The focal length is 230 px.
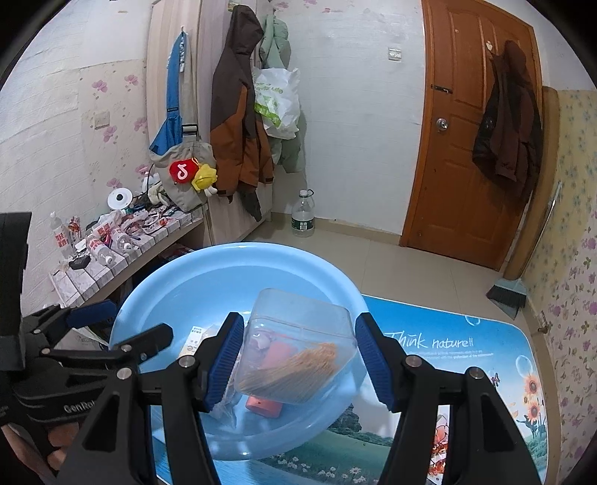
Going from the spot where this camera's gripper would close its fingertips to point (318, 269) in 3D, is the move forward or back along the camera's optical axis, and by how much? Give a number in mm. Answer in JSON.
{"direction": "forward", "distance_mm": 141}

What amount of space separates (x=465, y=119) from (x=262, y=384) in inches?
63.20

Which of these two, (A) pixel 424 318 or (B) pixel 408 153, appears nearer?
(A) pixel 424 318

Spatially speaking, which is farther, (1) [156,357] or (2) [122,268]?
(2) [122,268]

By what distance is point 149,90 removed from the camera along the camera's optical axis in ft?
2.56

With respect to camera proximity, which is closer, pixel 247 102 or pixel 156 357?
pixel 156 357

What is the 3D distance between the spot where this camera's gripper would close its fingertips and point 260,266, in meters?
0.18

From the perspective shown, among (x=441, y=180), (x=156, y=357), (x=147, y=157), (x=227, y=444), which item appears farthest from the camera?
(x=441, y=180)

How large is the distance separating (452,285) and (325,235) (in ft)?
3.12

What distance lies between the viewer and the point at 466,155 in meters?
1.05

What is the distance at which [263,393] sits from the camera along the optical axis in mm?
111

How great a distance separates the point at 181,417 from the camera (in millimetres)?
47

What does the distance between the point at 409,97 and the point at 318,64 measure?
0.60m

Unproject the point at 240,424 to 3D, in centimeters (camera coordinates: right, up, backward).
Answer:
(-6.0, -17.3, -18.4)

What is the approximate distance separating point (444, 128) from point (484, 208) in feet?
1.98

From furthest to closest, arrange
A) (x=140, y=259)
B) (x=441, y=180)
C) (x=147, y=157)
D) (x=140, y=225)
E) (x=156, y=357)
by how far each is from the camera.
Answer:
(x=441, y=180), (x=147, y=157), (x=140, y=225), (x=140, y=259), (x=156, y=357)

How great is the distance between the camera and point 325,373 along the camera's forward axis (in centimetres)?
11.0

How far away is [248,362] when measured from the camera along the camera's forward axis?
0.11 m

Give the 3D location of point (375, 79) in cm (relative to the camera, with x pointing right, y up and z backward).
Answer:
(46.8, 107.6, -102.1)

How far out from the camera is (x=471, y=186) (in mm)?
1131

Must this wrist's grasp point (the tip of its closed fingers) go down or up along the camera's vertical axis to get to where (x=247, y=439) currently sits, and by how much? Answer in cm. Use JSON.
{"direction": "down", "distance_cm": 7.9}

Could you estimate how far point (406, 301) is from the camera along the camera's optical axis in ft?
3.65

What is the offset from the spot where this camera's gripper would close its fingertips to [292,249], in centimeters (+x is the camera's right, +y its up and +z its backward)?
(-0.9, 4.5, -16.8)

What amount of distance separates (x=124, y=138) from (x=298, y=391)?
1344 mm

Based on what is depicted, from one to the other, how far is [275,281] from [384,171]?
4.377ft

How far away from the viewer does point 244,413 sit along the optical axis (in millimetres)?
195

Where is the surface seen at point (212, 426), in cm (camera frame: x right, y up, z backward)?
(-9.0, -17.6, -17.6)
